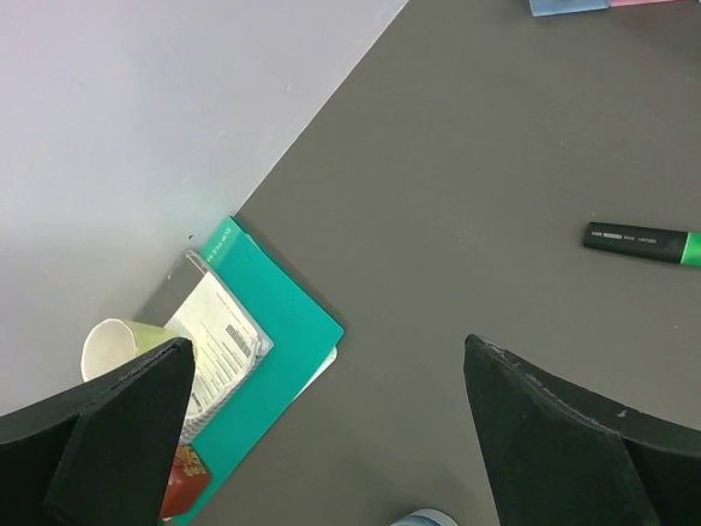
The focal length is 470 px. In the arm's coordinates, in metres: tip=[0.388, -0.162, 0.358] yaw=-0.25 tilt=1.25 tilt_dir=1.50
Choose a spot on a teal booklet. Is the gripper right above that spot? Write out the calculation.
Teal booklet: pixel (305, 334)
Going straight down, the gripper lands at: (503, 415)
Offset right in the image ≈ -0.201 m
Offset up in the image ≈ 0.094 m
Image right, in the arm's axes = (cos(yaw), sin(yaw)) = (cos(-0.25), sin(-0.25)) = (0.969, -0.247)
Image up, in the arm's axes = (-sin(yaw), cos(yaw)) = (0.247, 0.969)
Move = offset right · image right + offset up · image up = -0.201 · (0.969, -0.247) + 0.094 · (0.247, 0.969) = (-0.172, 0.141) m
Target = tip + move = (0.388, -0.162) + (-0.172, 0.141) = (0.216, -0.021) m
Distance to move = √((-0.172)² + 0.141²) = 0.222 m
Lined up (within 0.02 m)? 0.222 ≥ 0.02, so no
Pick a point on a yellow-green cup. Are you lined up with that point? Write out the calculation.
Yellow-green cup: pixel (115, 340)
Going straight down, the gripper lands at: (503, 415)
Offset right in the image ≈ -0.386 m
Offset up in the image ≈ 0.085 m
Image right, in the arm's axes = (cos(yaw), sin(yaw)) = (cos(-0.25), sin(-0.25)) = (0.969, -0.247)
Image up, in the arm's axes = (-sin(yaw), cos(yaw)) = (0.247, 0.969)
Move = offset right · image right + offset up · image up = -0.386 · (0.969, -0.247) + 0.085 · (0.247, 0.969) = (-0.353, 0.178) m
Target = tip + move = (0.388, -0.162) + (-0.353, 0.178) = (0.035, 0.016) m
Distance to move = √((-0.353)² + 0.178²) = 0.395 m
Lined up (within 0.02 m)? 0.395 ≥ 0.02, so no
